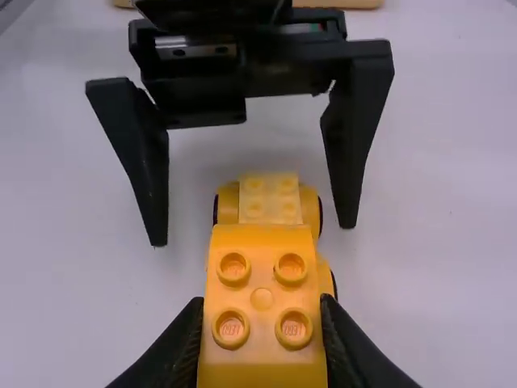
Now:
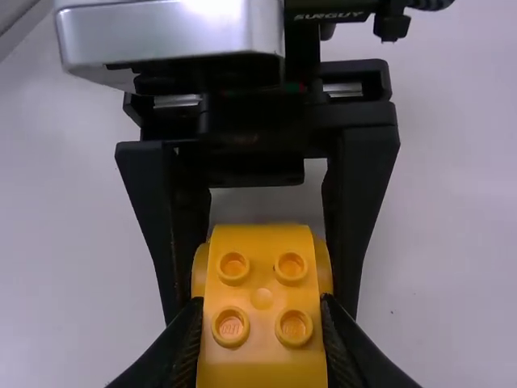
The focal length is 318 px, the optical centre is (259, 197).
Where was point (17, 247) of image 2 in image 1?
[45, 209]
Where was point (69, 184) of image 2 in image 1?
[86, 161]
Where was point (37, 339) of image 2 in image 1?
[74, 277]
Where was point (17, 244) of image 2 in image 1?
[45, 207]
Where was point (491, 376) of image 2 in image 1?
[412, 296]
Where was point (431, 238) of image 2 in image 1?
[378, 209]
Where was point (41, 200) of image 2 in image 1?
[62, 172]
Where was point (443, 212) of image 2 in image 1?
[387, 192]
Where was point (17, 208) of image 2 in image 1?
[41, 179]
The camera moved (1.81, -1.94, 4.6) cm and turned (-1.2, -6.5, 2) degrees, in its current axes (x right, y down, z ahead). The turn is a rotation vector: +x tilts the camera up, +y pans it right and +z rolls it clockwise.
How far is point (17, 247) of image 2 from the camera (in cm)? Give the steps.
Same point in image 1: (45, 209)
Lens distortion: small
Corrected for the turn = (45, 209) rotated by (1.2, 6.5, -2) degrees = (94, 208)
Disparity in x = 94 - 17 = 77 px
Pixels from centre = 94 - 259 = -165 px
Depth = (focal length × move right - pixels from centre × move ahead) / disparity = (318 × 1.81 - (-165) × 4.6) / 77 = (575.58 - (-759)) / 77 = 1334.58 / 77 = 17.3 cm
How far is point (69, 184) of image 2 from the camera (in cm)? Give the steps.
Same point in image 1: (86, 161)
Lens distortion: small
Corrected for the turn = (86, 161) rotated by (1.2, 6.5, -2) degrees = (129, 161)
Disparity in x = 129 - 69 = 60 px
Pixels from centre = 129 - 259 = -130 px
Depth = (focal length × move right - pixels from centre × move ahead) / disparity = (318 × 1.81 - (-130) × 4.6) / 60 = (575.58 - (-598)) / 60 = 1173.58 / 60 = 19.6 cm
